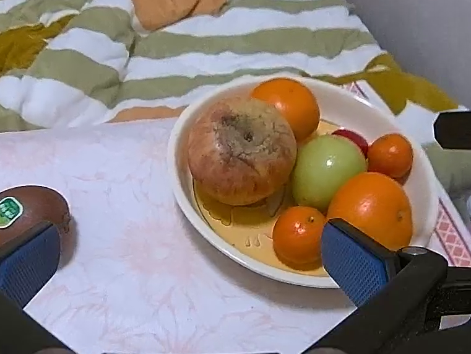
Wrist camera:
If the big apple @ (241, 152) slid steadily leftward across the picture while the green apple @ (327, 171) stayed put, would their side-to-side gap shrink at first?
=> No.
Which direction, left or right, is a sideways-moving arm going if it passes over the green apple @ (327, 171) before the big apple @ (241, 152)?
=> Left.
